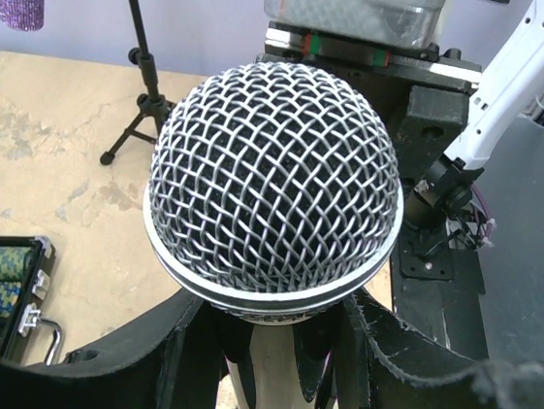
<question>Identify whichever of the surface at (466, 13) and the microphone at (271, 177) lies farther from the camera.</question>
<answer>the surface at (466, 13)</answer>
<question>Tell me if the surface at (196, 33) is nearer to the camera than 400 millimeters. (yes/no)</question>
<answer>no</answer>
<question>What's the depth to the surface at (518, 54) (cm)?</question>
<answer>around 39.0 centimeters</answer>
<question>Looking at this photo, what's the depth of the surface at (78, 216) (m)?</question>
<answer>around 0.584 meters</answer>
